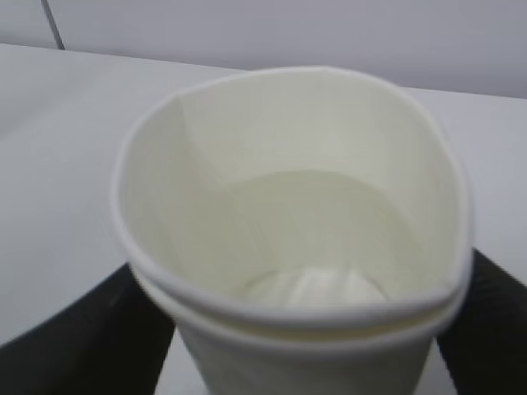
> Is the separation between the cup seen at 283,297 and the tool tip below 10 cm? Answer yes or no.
yes
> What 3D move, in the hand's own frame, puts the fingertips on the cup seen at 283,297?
0.6 cm to the left; 3.2 cm down; 2.7 cm forward
